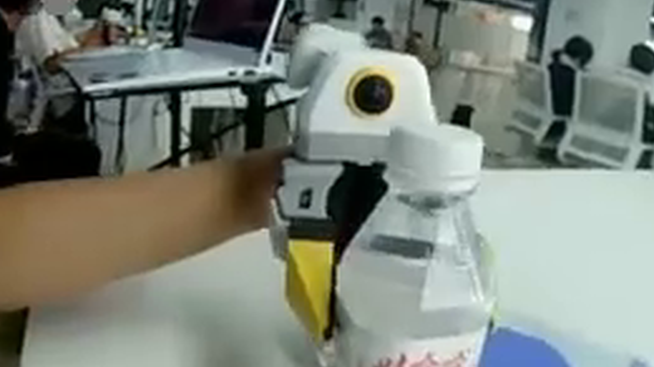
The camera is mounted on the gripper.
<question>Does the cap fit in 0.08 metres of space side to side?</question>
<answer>yes</answer>
